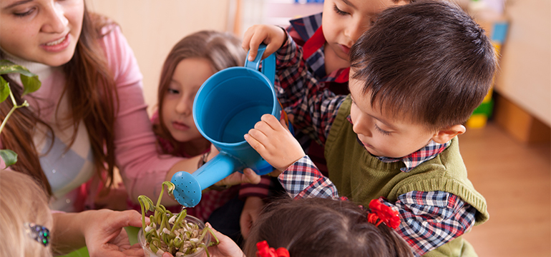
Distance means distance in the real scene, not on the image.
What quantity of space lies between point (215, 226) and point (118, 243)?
0.28 meters

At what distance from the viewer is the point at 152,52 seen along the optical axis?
7.96 feet

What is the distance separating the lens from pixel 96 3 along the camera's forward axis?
2.22 metres

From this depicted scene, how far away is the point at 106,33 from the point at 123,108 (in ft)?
0.68

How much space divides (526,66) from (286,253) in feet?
6.65

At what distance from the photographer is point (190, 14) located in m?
2.42

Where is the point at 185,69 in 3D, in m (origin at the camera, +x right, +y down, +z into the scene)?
(-0.24, -0.16, 1.11)

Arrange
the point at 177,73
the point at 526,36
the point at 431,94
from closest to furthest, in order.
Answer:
the point at 431,94 → the point at 177,73 → the point at 526,36

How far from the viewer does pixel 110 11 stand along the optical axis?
2260mm

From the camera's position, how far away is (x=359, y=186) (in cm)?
85

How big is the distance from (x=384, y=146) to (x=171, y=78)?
2.17 feet

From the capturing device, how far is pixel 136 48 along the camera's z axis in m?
2.39

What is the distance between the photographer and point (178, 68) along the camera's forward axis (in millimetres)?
1120

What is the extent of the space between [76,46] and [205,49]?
312 mm

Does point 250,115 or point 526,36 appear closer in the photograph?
point 250,115

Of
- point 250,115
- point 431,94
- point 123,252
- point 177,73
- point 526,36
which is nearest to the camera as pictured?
point 431,94

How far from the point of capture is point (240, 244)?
3.00 ft

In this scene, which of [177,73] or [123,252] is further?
[177,73]

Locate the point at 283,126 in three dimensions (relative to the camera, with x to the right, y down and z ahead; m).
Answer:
(0.01, 0.00, 0.76)

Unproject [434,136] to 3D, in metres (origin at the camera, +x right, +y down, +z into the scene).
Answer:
(0.26, 0.01, 0.70)

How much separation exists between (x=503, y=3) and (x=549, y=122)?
72cm

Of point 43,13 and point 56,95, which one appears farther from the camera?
point 56,95

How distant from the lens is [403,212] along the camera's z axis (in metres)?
0.71
